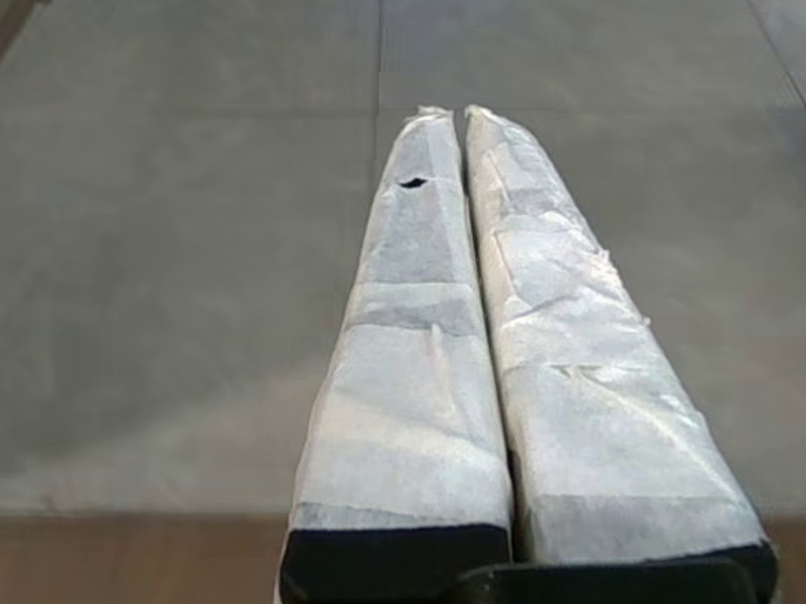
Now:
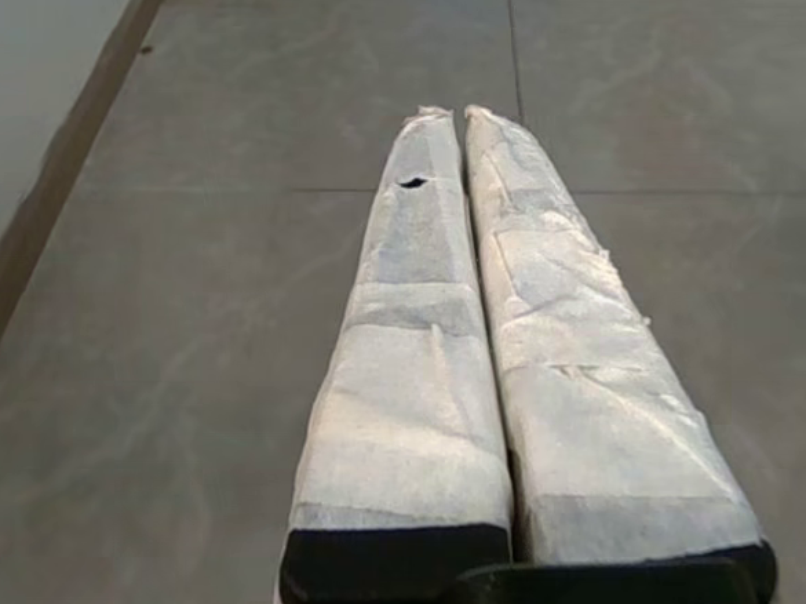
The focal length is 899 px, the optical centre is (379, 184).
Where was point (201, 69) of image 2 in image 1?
[95, 17]
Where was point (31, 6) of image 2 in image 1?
out of view
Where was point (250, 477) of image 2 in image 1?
[96, 342]
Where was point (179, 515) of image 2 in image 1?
[31, 372]
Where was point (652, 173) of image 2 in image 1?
[488, 96]
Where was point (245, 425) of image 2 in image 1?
[97, 302]
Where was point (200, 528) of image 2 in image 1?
[48, 382]
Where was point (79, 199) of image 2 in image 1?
out of view
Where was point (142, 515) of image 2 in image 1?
out of view
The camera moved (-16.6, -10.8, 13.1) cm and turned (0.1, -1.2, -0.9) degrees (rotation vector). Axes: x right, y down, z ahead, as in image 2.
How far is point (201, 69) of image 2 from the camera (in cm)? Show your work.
In image 1: (95, 17)
Lens distortion: small
Corrected for the turn = (95, 17) rotated by (-0.1, 1.2, 0.9) degrees = (118, 15)
Parallax in x = 118 − 201 = -83 px
Pixels from centre = 118 − 379 = -261 px
Depth = (focal length × move right − pixels from centre × move ahead) ÷ parallax = (899 × (-16.6) − (-261) × 13.1) ÷ (-83) = (-14923.4 − (-3419.1)) ÷ (-83) = -11504.3 ÷ (-83) = 138.6 cm
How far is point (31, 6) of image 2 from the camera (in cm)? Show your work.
In image 1: out of view, so can't triangulate
Estimated depth ≈ 107.4 cm
